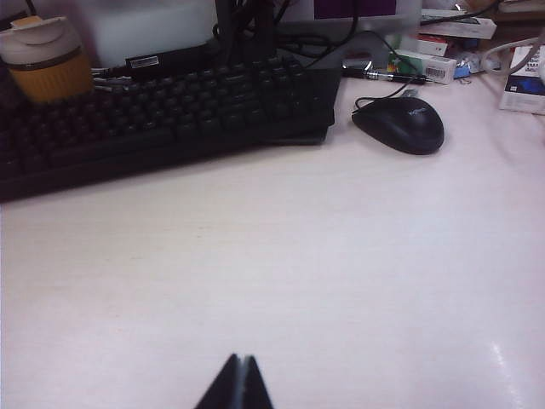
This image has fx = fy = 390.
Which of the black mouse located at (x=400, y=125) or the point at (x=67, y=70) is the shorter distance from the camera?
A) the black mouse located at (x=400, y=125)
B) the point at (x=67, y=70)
A
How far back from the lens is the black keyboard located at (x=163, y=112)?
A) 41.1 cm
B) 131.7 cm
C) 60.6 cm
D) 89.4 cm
A
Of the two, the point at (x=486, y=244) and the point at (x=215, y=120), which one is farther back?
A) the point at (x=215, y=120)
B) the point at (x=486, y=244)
A
